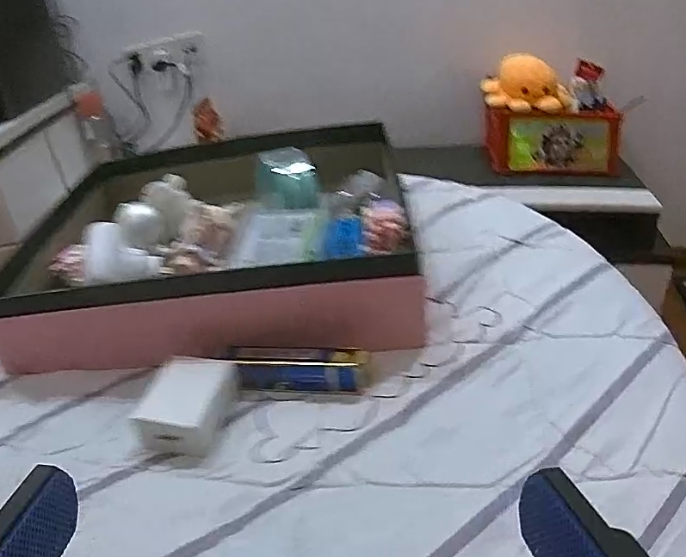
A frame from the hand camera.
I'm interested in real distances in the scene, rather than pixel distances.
### How far off is point (x=304, y=368) from point (x=594, y=123)? Tell me briefly.
They're about 1155 millimetres apart.

### Let me know whether point (x=594, y=123) is farther from the camera than 700 millimetres.
yes

### Measure how far point (x=590, y=126) and point (x=555, y=363) are from each other. Tell me briefly.
Just about 1088 millimetres.

